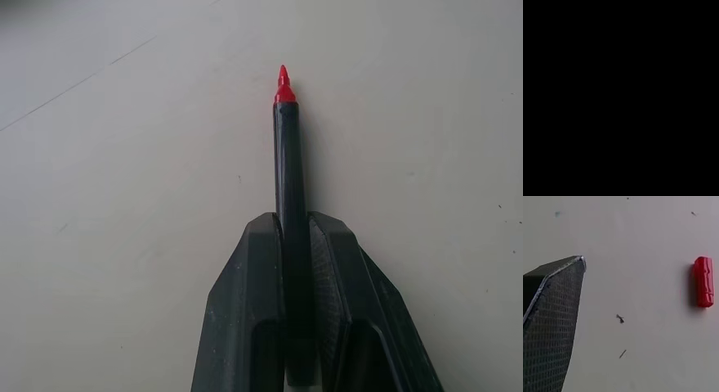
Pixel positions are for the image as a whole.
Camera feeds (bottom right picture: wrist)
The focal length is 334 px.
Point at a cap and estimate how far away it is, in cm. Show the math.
Position in the image: (702, 283)
Edges: (701, 256), (705, 308)
Span in the image = sqrt((705 - 701)^2 + (308 - 256)^2) = 52 px
Actual span ≈ 3.4 cm
Depth = focal length * actual span / span in the image = 334 * 3.4 / 52 = 21.8 cm
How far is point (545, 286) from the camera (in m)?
0.074
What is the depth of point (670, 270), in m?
0.216
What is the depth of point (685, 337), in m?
0.194
